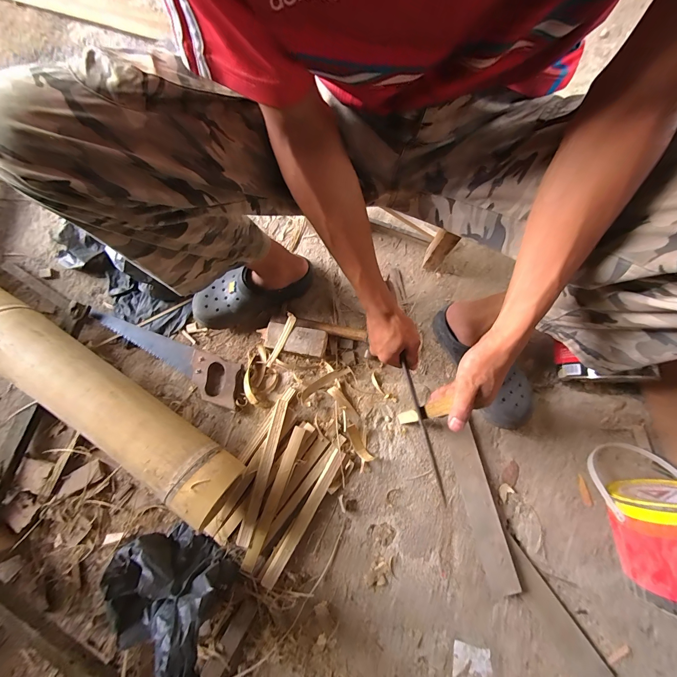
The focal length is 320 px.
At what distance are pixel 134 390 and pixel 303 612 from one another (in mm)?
512

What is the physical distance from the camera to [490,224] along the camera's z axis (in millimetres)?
403

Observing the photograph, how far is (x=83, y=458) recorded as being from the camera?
639mm

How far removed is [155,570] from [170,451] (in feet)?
0.556

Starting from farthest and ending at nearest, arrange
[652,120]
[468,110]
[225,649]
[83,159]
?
[225,649] → [468,110] → [83,159] → [652,120]

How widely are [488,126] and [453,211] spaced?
0.096 metres

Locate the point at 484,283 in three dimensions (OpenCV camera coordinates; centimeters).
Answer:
(33.8, -12.8, 73.6)

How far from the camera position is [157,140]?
1.055ft

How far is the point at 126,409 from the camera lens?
1.786 ft

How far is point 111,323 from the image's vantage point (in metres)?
0.722

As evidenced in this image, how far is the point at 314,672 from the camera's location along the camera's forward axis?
579mm

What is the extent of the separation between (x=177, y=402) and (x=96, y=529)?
27.7 centimetres

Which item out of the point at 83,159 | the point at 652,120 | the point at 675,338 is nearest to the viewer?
the point at 652,120

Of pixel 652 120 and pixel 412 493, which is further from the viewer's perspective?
pixel 412 493

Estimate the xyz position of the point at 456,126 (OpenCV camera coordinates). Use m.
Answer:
(0.135, -0.242, 0.363)

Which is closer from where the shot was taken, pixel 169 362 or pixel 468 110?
pixel 468 110

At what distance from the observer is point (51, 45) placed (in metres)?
0.915

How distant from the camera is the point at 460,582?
1.959 ft

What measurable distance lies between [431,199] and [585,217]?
0.174 metres

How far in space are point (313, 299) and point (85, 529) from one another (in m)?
0.647

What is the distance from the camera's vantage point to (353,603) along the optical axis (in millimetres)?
595

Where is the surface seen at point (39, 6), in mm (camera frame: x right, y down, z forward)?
(-873, -969, 928)

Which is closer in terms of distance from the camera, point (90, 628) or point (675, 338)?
point (675, 338)
